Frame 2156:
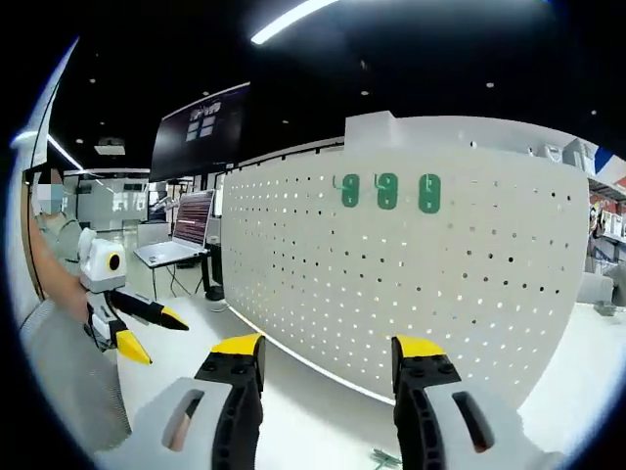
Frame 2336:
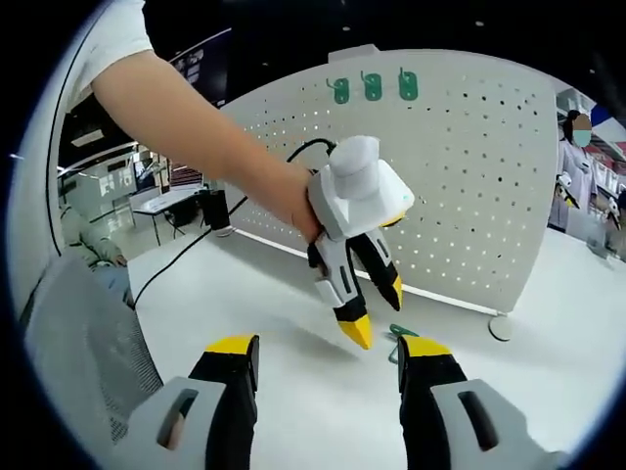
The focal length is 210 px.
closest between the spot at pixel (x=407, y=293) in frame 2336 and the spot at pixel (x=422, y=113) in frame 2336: spot at pixel (x=422, y=113) in frame 2336
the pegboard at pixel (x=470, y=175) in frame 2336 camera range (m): 0.208
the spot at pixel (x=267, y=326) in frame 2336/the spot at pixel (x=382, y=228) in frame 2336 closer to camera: spot at pixel (x=267, y=326) in frame 2336
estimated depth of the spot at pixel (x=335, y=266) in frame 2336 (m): 0.184
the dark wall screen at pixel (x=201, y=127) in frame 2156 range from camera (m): 0.627
